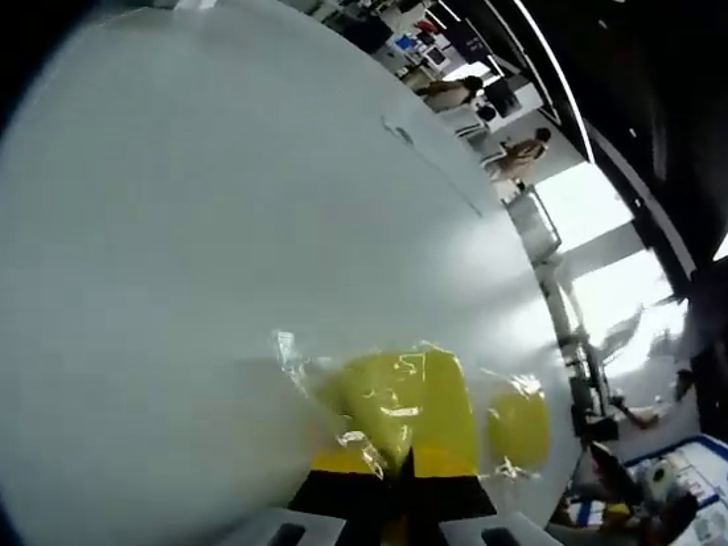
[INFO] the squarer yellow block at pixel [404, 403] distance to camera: 4.0 inches
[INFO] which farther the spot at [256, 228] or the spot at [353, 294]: the spot at [353, 294]
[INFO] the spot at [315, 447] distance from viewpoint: 3.9 inches
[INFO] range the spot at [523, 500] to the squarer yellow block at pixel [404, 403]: 10.1 inches
